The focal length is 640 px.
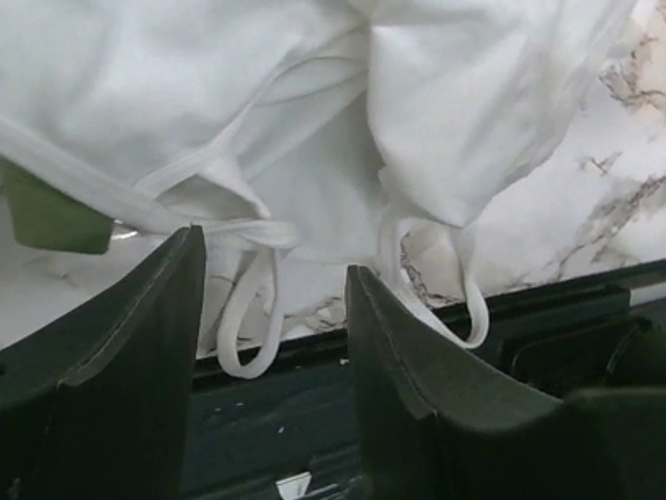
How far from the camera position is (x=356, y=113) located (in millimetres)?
213

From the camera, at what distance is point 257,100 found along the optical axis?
7.49 inches

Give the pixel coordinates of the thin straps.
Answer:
(247, 311)

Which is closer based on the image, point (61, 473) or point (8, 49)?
point (61, 473)

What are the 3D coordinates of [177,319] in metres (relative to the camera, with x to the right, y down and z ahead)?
(-0.028, 0.012, 0.114)

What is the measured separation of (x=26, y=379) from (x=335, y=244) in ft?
0.549

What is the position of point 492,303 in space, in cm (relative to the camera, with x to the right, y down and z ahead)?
(7.6, 2.5, 31.3)

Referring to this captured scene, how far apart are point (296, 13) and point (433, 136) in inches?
2.17

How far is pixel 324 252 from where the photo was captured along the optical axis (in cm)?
23.9

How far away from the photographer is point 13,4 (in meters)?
0.122

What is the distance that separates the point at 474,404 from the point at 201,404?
17.6cm

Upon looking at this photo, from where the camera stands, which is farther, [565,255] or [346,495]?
[565,255]

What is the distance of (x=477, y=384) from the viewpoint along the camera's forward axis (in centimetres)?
8.2

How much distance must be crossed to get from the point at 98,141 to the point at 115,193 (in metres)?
0.014

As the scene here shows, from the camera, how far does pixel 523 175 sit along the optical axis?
233 millimetres

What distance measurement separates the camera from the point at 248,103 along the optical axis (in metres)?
0.170

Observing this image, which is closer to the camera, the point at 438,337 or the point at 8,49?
the point at 438,337

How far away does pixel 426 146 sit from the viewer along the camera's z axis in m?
0.190
